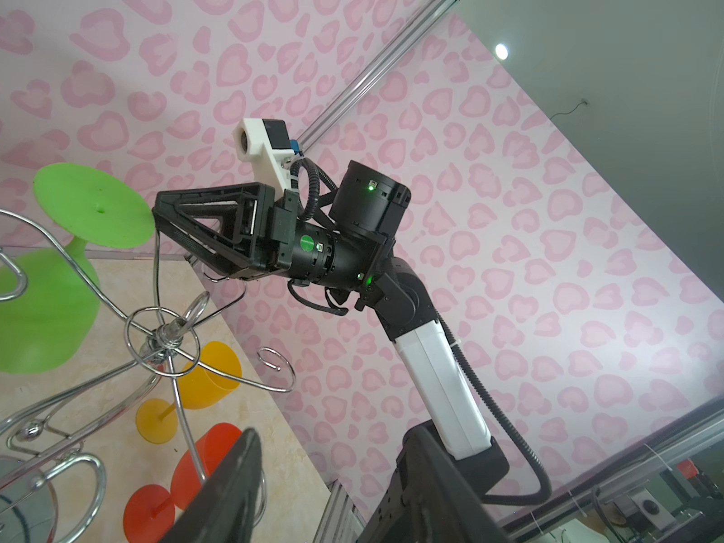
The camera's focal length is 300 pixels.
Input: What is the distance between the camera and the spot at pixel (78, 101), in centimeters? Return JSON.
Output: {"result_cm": 38.6}
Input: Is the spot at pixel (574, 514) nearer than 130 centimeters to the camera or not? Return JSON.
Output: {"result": true}
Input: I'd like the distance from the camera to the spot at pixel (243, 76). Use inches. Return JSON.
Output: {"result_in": 21.7}
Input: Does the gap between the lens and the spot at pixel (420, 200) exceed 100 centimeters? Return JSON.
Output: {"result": false}
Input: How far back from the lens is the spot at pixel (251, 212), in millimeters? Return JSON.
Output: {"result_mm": 250}
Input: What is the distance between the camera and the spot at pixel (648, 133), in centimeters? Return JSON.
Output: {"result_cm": 200.9}
